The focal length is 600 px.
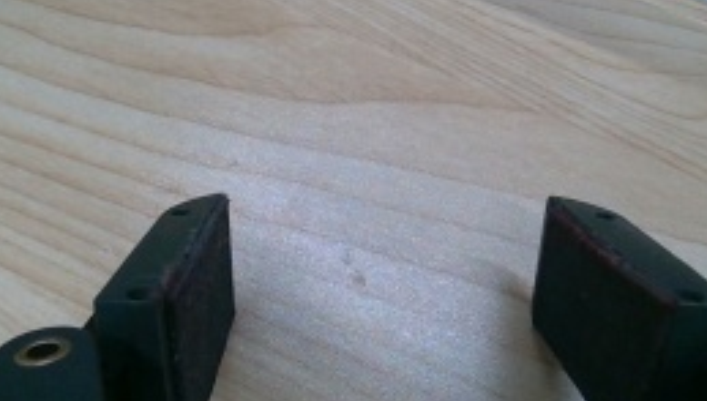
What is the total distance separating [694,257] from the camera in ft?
0.392

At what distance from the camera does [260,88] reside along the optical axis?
5.44 inches

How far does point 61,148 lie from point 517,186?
0.324 ft

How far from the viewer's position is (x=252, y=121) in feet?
0.437

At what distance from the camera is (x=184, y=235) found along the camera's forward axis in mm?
81

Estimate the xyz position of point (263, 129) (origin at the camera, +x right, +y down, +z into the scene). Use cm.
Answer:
(-2.0, -1.6, 13.2)

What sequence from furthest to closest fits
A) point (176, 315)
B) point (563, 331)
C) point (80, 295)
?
1. point (80, 295)
2. point (563, 331)
3. point (176, 315)

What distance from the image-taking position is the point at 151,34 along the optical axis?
146 millimetres

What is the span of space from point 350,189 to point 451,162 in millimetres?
23

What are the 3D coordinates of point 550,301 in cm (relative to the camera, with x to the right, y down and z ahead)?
(3.2, 1.6, 9.6)

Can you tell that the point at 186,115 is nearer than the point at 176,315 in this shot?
No

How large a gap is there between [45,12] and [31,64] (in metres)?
0.017

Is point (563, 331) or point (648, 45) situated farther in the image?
point (648, 45)

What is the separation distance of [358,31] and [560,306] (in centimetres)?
8.8

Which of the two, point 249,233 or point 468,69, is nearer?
point 249,233

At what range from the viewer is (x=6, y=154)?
12.7 centimetres

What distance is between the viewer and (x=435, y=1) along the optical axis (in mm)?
154

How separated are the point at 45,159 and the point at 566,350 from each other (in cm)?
11.0

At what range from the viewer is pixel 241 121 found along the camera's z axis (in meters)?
0.133

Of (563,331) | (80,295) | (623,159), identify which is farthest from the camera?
(623,159)

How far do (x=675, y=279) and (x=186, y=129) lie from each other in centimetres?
10.0

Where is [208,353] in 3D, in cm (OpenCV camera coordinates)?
(-2.0, 2.1, 8.1)

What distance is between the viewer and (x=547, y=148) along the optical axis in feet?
0.433
